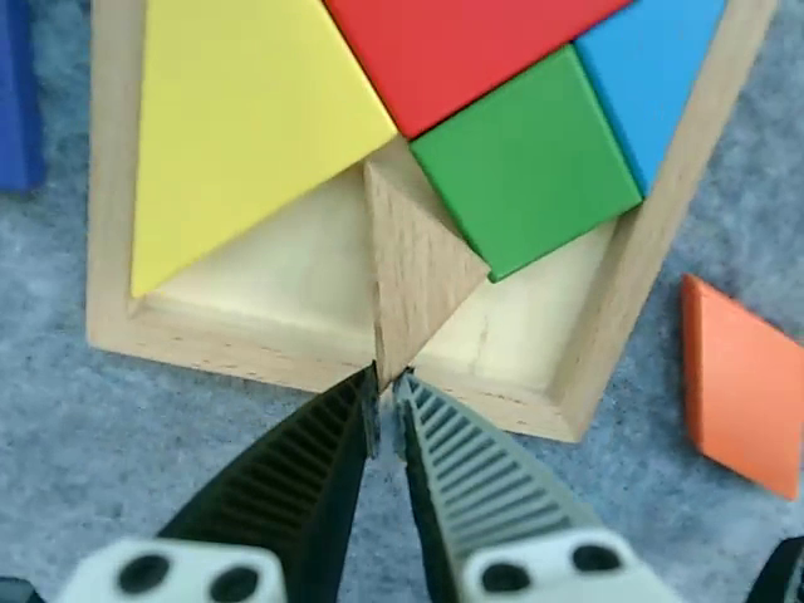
Prompt: What depth does the camera see the square wooden tray at?
A) 6 cm
B) 12 cm
Response: B

Prompt: Can you estimate how wide the green square actually is?
A) 2 cm
B) 4 cm
Response: B

Prompt: please estimate depth for the plain wooden triangle seen at (420, 256)
A) 12 cm
B) 6 cm
C) 23 cm
Response: A

